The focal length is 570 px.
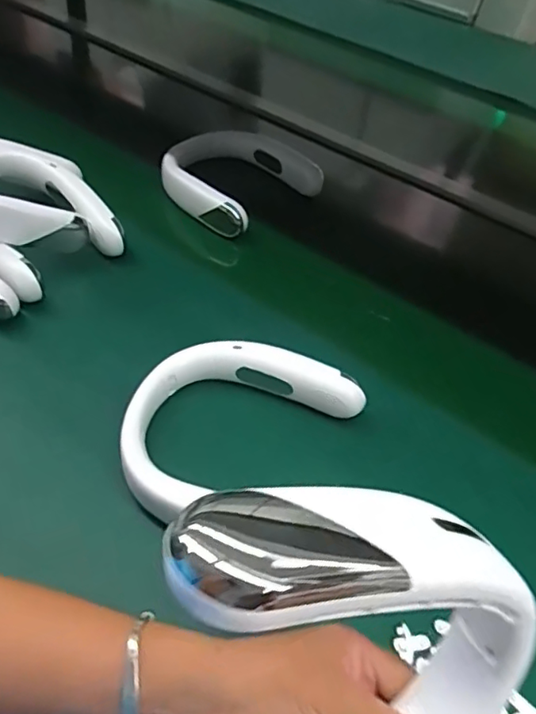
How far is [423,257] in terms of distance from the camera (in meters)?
1.645

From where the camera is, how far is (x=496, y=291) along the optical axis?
5.379 ft

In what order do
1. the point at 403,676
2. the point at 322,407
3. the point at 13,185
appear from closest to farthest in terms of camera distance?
the point at 403,676, the point at 322,407, the point at 13,185

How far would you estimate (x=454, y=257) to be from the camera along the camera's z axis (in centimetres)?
162.8

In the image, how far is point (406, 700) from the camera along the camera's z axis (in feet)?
1.086

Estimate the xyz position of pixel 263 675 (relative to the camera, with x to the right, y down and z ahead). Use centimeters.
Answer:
(-0.2, 16.8, 31.8)

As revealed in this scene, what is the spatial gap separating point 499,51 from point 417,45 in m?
0.312

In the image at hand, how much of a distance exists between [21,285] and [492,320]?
140.2 cm

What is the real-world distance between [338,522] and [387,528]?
0.025 meters

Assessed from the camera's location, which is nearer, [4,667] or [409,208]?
[4,667]

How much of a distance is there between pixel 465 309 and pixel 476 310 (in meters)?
0.031

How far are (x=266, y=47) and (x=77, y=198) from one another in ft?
3.967

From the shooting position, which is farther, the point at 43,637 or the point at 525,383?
the point at 525,383

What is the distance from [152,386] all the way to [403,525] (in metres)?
0.339

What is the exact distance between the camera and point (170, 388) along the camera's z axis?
561 mm

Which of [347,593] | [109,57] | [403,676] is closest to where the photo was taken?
[347,593]

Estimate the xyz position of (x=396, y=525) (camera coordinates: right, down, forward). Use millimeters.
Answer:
(52, 67, 239)

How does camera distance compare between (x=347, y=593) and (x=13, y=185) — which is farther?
(x=13, y=185)

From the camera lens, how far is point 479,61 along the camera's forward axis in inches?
76.89

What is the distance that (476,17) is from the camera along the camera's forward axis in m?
1.546

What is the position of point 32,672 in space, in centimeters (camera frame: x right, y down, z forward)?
(-13.7, 18.2, 34.6)

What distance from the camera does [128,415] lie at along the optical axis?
0.504 meters

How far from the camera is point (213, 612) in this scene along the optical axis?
0.619ft
